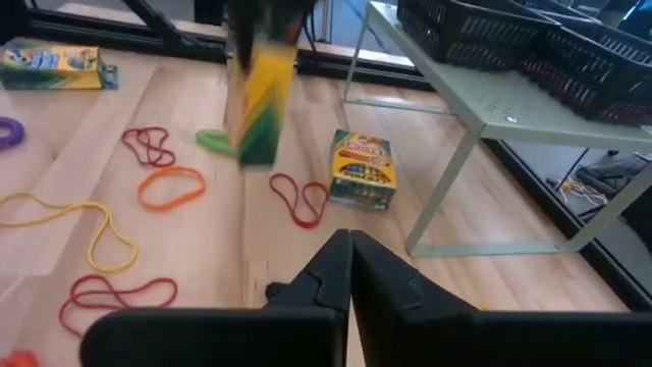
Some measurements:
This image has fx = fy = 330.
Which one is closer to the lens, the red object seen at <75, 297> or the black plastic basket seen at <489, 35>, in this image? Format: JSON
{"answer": "red object"}
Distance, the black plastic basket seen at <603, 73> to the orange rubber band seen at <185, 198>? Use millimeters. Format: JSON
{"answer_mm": 378}
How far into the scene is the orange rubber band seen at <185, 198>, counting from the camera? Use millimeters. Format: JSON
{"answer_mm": 324}
